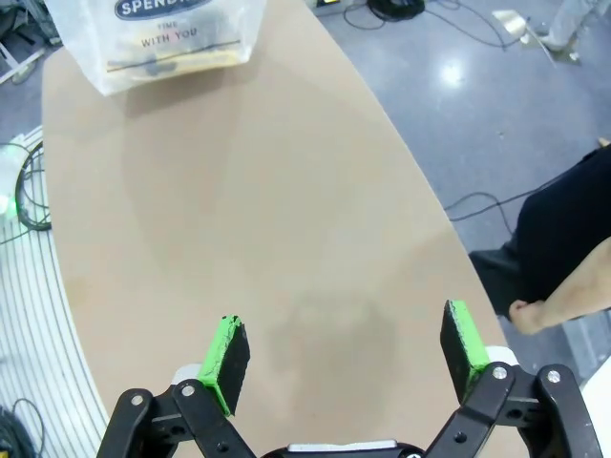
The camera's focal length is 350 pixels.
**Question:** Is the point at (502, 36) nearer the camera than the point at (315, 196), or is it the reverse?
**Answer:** point at (315, 196)

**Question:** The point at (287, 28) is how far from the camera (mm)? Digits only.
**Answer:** 610

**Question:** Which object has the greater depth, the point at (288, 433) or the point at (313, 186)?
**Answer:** point at (313, 186)

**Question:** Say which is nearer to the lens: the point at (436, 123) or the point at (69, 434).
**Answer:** point at (69, 434)

